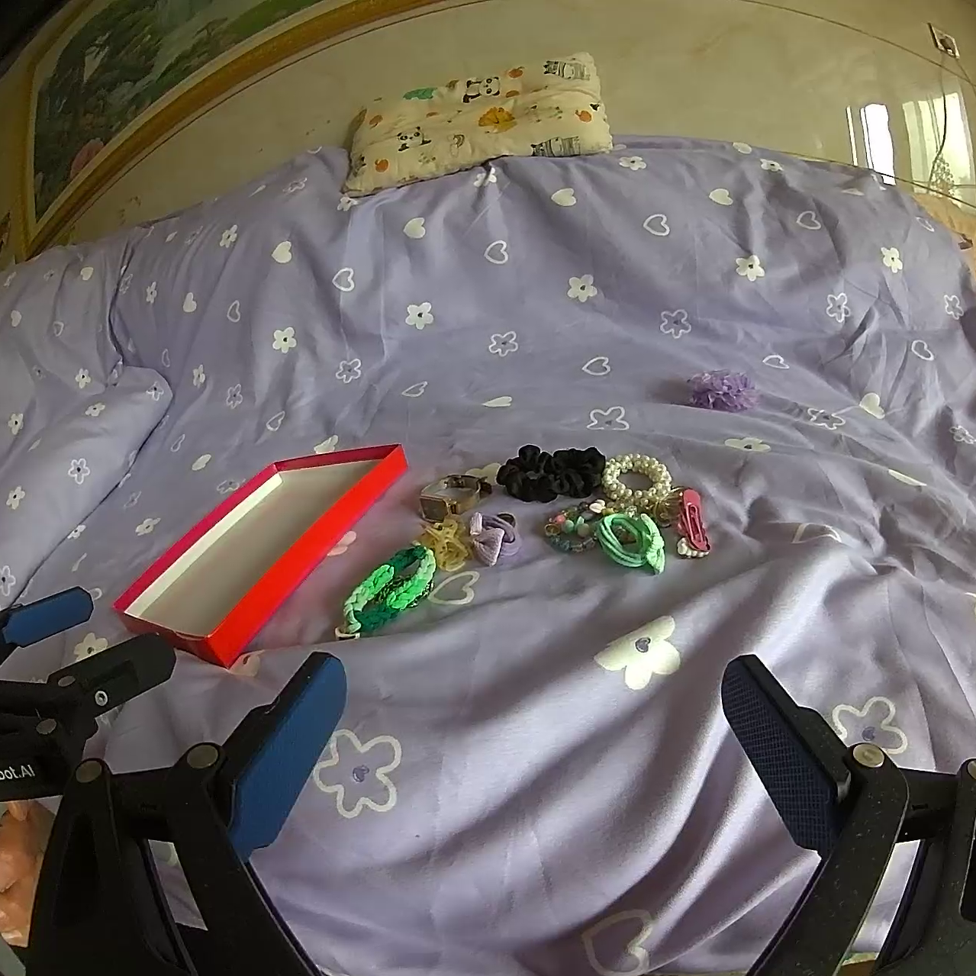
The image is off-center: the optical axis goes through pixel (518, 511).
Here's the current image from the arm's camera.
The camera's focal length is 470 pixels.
Q1. Where is the pink clip located with respect to the camera? Answer as x, y, z in centimeters, with axes x right, y down, z forward.
A1. (11.0, 0.0, 30.6)

Q2. Relative to the camera, where is the square watch? Axes are x right, y down, z forward; units are centimeters.
A2. (-7.3, -2.3, 41.5)

